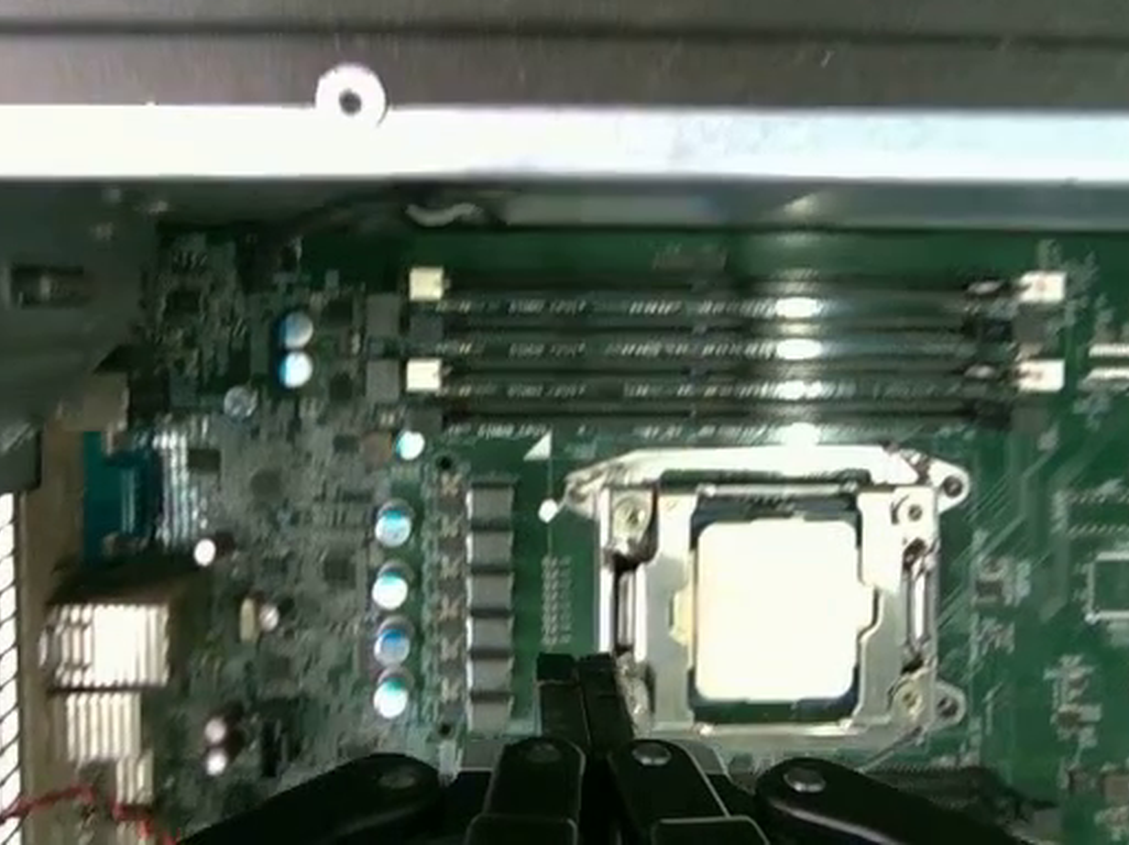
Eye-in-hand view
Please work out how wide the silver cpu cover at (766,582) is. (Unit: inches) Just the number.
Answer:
3
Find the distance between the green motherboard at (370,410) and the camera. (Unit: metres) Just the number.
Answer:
0.21
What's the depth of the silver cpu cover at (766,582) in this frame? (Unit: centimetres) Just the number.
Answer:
21
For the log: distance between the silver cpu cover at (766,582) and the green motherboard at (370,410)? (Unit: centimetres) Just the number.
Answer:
10
